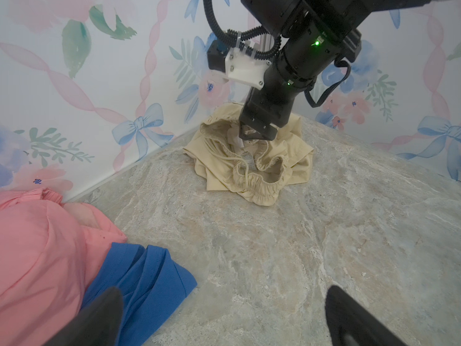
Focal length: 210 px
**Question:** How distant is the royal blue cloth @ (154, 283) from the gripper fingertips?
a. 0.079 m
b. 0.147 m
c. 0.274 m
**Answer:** c

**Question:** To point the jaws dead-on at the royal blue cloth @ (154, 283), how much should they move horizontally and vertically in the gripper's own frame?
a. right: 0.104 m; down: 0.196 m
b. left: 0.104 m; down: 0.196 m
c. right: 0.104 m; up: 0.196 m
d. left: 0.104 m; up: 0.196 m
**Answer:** b

